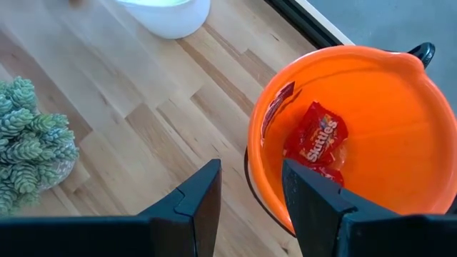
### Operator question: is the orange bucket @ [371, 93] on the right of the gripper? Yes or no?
Yes.

